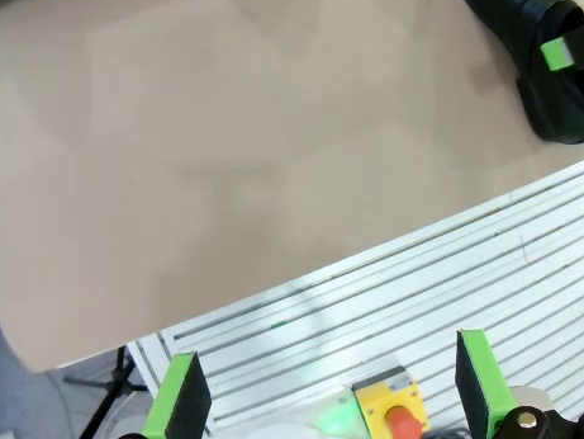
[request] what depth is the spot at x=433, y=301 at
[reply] 57.4 cm
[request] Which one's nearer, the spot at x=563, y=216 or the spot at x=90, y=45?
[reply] The spot at x=90, y=45
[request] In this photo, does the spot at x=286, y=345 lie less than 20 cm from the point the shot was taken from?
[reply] No
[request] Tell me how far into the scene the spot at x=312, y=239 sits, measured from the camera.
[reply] 40.8 cm
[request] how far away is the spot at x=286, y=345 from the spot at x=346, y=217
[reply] 22.7 cm
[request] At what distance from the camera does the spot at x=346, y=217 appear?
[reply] 41.0 cm
